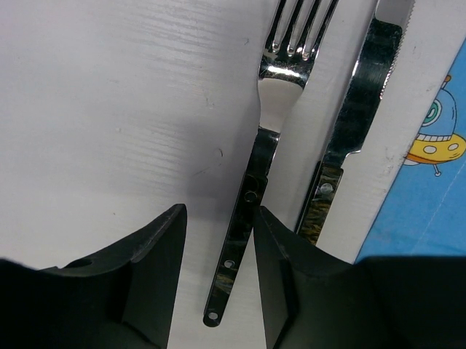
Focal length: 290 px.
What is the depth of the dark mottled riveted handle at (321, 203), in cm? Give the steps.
True size: about 1.4 cm
Opposite edges: (306, 198), (330, 207)
Apparent size = sqrt((330 - 306)^2 + (207 - 198)^2) = 26 px
Depth = focal length * true size / apparent size = 290 * 1.4 / 26 = 15.6 cm
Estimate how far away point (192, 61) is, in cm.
13.2
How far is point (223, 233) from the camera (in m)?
0.169
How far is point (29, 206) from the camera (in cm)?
16.6
